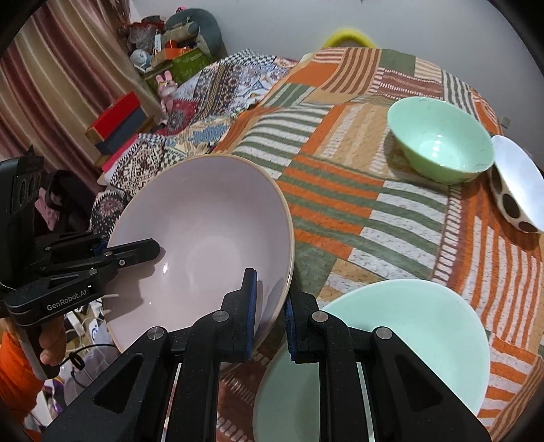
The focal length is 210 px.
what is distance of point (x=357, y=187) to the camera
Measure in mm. 212 millimetres
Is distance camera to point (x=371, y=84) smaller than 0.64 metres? Yes
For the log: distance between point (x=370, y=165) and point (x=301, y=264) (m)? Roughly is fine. 0.15 metres
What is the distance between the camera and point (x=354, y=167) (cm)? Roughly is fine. 23 centimetres
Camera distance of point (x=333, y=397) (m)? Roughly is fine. 0.04 metres
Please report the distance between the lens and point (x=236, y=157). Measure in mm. 140 millimetres
